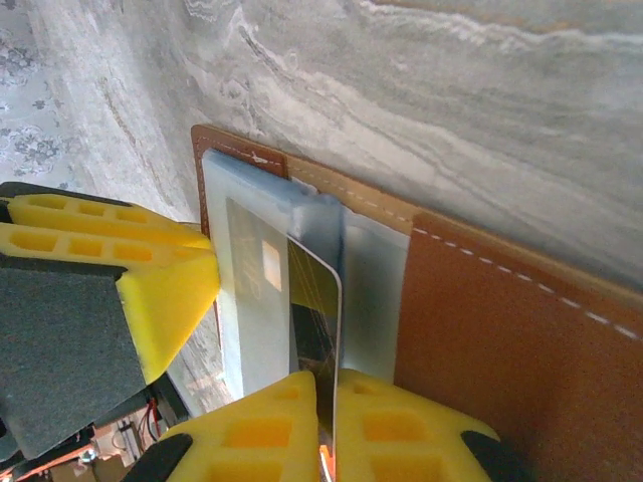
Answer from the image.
Estimate the true distance between the dark card @ (312, 302) and the spot at (439, 181). Roughly is fine.
approximately 36mm
Seen from the camera, which is farther off, the spot at (432, 453) or the dark card @ (312, 302)?
the dark card @ (312, 302)
Which one is less deep in the scene, the spot at (25, 355) or the spot at (625, 43)?
the spot at (625, 43)
Range to the spot at (495, 34)? Roughly is fine.
approximately 53mm
Let me know the depth of the spot at (436, 176). Roughly is fine.
approximately 67mm
Give me the range from the camera to the spot at (439, 181). Roughly is fine.
approximately 67mm
What is the distance between the camera and the spot at (94, 96)? Roughly is fine.
approximately 276mm
